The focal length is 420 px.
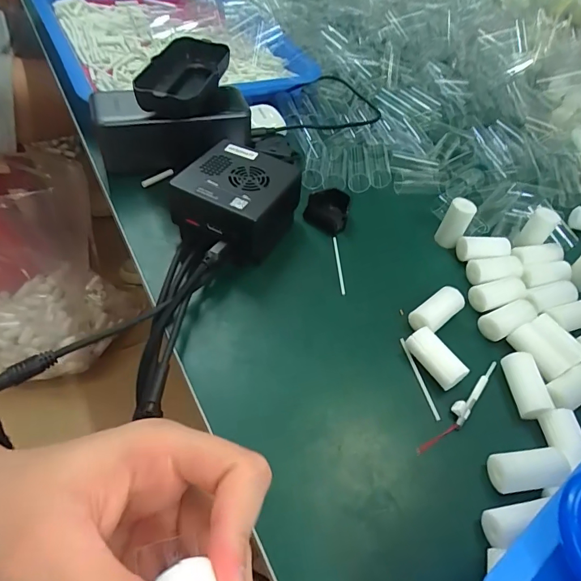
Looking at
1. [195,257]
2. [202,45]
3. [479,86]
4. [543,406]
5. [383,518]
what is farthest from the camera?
[479,86]

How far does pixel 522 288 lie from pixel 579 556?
0.197 metres

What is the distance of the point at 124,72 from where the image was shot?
0.475 m

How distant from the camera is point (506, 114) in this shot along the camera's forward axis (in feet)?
1.601

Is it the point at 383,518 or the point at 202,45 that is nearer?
the point at 383,518

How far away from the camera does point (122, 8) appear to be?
1.808 ft

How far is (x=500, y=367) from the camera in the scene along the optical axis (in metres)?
0.279

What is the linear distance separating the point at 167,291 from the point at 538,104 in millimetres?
493

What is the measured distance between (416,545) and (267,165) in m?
0.267

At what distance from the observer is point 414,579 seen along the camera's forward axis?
203 millimetres

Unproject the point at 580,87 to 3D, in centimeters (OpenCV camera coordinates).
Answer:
(34.0, -23.8, 47.4)

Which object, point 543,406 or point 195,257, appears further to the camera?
point 195,257

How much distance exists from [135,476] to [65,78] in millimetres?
421

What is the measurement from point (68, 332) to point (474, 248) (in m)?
0.892

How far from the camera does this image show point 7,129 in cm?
73.1

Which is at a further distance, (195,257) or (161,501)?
(195,257)

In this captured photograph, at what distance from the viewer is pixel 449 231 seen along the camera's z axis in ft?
1.132

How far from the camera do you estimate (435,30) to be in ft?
2.048

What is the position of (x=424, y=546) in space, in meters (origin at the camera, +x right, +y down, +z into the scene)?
(0.069, 0.133, 0.211)

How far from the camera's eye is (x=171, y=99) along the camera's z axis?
1.039 feet

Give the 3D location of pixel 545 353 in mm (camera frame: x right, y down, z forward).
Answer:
(175, 43, 277)

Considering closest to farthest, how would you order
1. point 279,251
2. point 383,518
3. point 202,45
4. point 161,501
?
point 161,501, point 383,518, point 279,251, point 202,45

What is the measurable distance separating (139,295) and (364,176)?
0.873 meters
